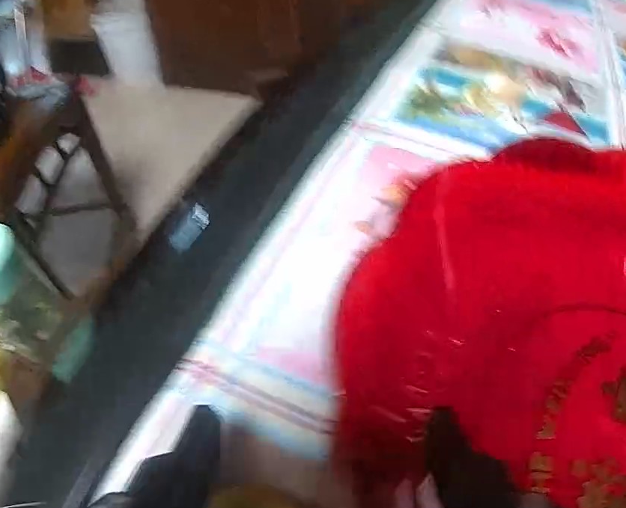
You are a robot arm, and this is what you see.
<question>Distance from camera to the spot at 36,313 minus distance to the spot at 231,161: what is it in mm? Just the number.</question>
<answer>99</answer>
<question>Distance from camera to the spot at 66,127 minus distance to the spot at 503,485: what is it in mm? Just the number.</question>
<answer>740</answer>
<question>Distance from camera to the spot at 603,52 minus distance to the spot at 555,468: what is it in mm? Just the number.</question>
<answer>186</answer>
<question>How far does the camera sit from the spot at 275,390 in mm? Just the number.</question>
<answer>144</answer>
